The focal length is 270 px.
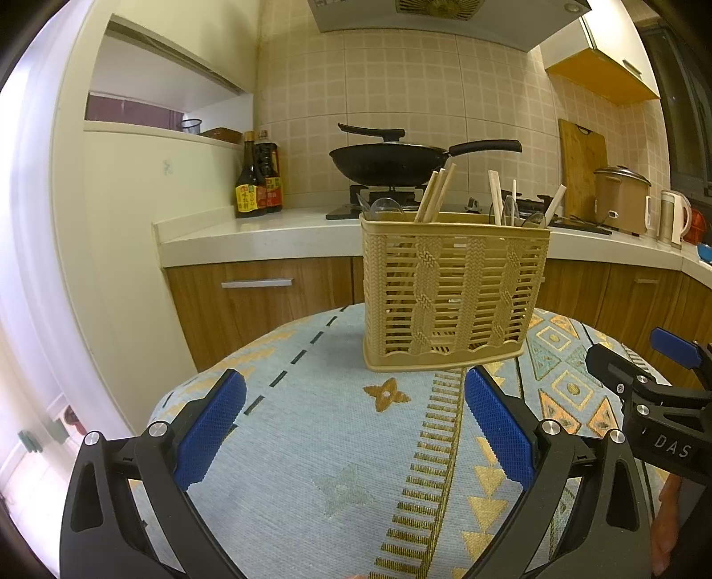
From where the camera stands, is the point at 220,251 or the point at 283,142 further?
the point at 283,142

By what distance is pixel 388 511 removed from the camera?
0.432 ft

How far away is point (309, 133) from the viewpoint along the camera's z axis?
2.916ft

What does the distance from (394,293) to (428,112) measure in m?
0.938

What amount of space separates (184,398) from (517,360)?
0.359 meters

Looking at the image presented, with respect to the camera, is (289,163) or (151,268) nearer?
(151,268)

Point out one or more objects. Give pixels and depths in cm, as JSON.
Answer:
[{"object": "beige woven utensil basket", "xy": [453, 294], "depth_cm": 23.2}, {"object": "kitchen counter", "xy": [268, 235], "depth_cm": 43.6}, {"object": "black wok", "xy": [391, 161], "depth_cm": 56.8}]

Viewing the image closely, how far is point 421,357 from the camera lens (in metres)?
0.260

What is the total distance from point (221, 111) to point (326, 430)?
1.175 meters

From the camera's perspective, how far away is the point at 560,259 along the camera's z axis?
431 millimetres

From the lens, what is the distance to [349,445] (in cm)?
18.4

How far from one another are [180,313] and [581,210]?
1477mm

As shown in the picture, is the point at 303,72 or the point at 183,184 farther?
the point at 303,72

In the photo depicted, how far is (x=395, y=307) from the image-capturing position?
23.9 centimetres

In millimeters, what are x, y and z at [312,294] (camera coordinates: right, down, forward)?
(-76, -2, 483)

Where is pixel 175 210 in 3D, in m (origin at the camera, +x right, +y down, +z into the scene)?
(-0.410, -0.193, 0.501)

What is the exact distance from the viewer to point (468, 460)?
162mm

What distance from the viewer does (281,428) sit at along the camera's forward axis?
0.651 feet
